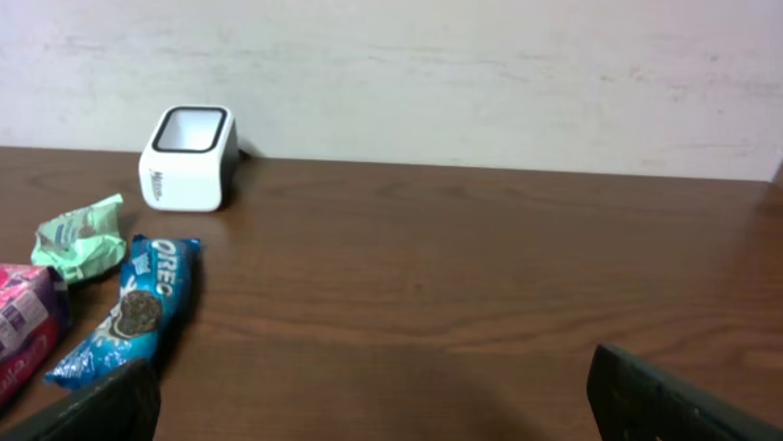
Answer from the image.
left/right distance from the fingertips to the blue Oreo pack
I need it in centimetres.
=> 15 to the left
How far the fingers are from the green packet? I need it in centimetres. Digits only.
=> 35
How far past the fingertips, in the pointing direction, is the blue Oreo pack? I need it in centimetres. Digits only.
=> 20
